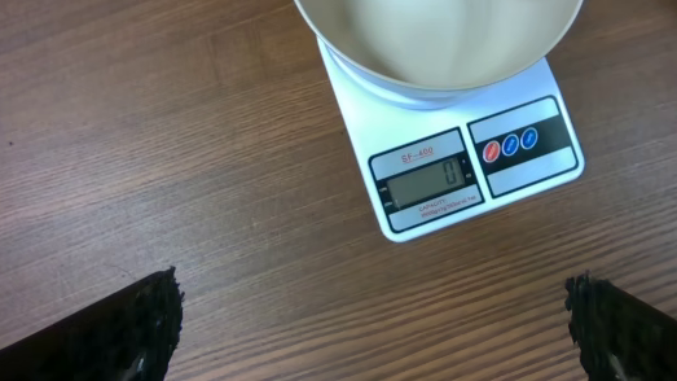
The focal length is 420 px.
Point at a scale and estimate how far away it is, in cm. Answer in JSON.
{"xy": [460, 158], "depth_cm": 29.1}
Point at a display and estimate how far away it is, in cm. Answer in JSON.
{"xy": [434, 179], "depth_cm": 28.9}
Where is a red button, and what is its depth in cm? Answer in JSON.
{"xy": [492, 148], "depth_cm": 29.3}
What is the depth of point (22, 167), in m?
0.301
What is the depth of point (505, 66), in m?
0.256
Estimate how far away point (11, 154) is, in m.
0.303
